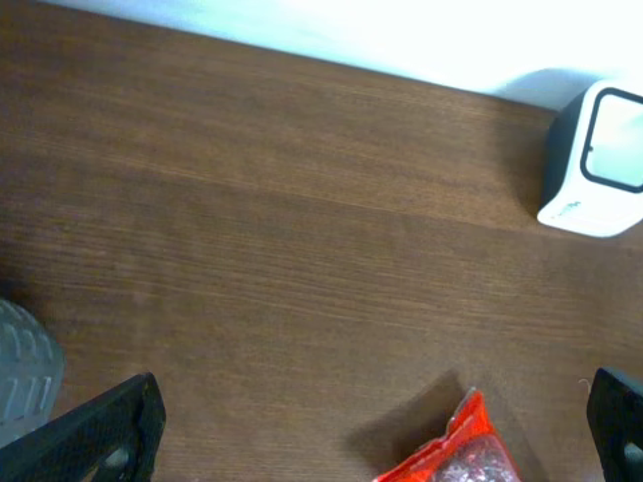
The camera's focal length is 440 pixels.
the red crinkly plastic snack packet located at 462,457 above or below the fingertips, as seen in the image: below
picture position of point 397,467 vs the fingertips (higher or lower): lower
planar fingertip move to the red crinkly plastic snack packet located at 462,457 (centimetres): 6 right, then 22 down
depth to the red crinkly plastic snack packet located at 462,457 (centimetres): 33
